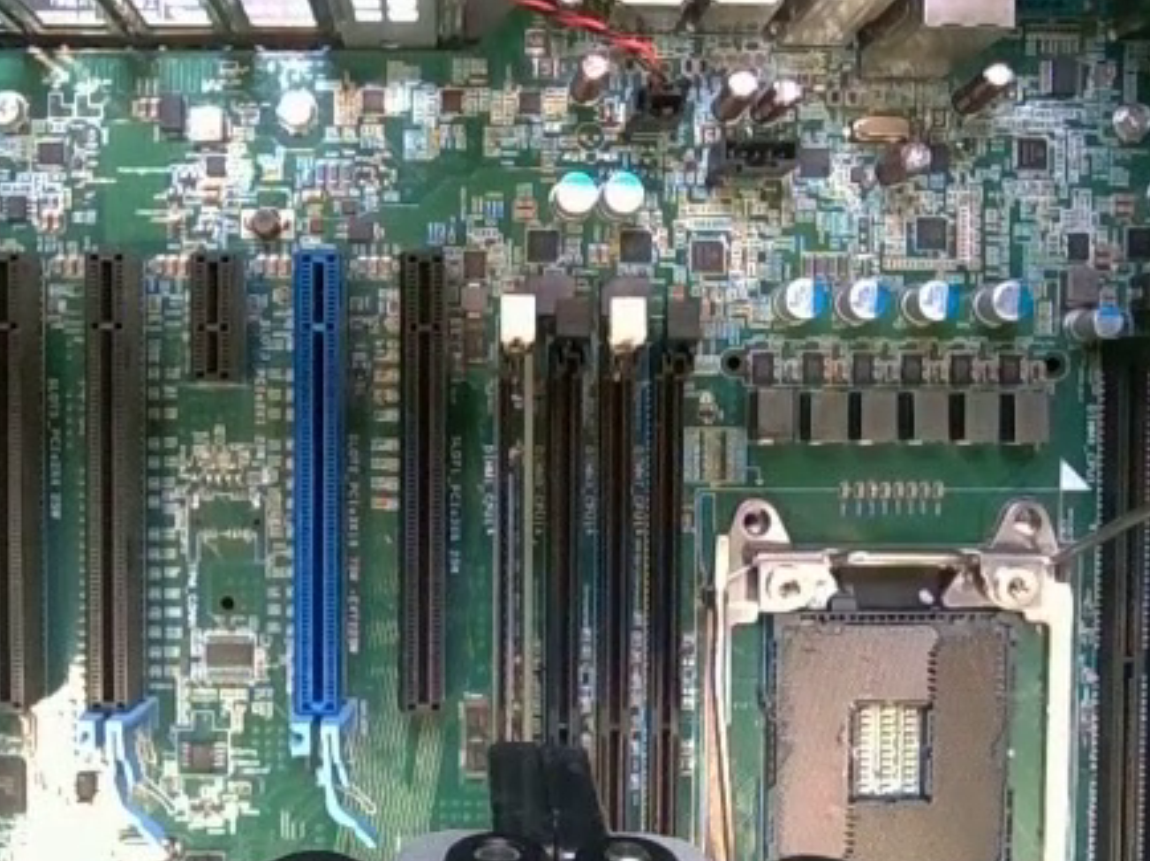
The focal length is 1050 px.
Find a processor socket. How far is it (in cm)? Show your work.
Position in the image: (891, 724)
Opposite edges: (764, 716), (1074, 716)
Span in pixels = 1074 − 764 = 310 px
True span ≈ 6.5 cm
Distance from the camera = focal length × true span / span in pixels = 1050 × 6.5 / 310 = 22.0 cm
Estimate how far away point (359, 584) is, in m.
0.212
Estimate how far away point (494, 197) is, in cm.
21.1
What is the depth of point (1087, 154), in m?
0.212
